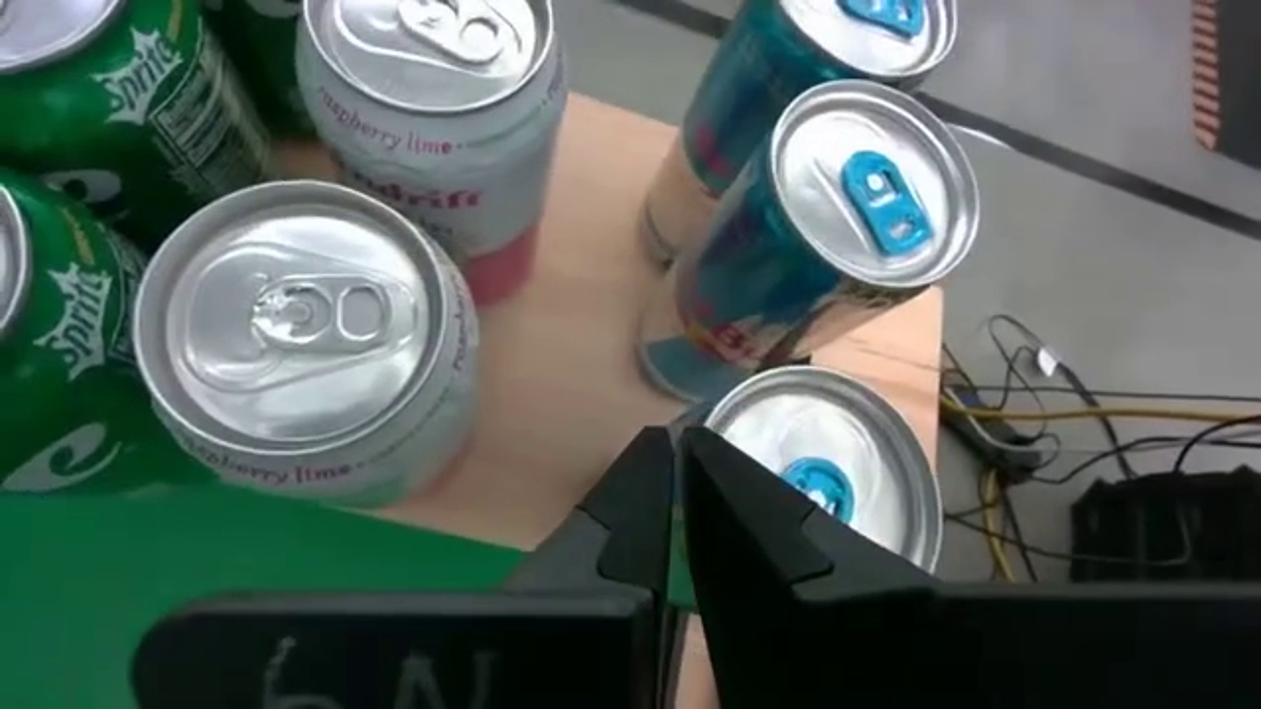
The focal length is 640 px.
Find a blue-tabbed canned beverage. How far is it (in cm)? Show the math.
Pixel: (842, 229)
Endpoints: (724, 197), (882, 312)
Size in pixels = sqrt((882 - 724)**2 + (312 - 197)**2) = 195 px
True size ~ 4.6 cm
Depth = focal length * true size / size in pixels = 640 * 4.6 / 195 = 15.1 cm
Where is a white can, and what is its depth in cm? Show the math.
Pixel: (430, 75)
Endpoints: (333, 152), (552, 152)
Size in pixels = 552 - 333 = 219 px
True size ~ 5.2 cm
Depth = focal length * true size / size in pixels = 640 * 5.2 / 219 = 15.2 cm
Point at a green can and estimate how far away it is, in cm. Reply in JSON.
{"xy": [129, 125], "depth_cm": 13.9}
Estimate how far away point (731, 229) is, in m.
0.157
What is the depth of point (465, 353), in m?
0.134
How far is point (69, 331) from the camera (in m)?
0.117
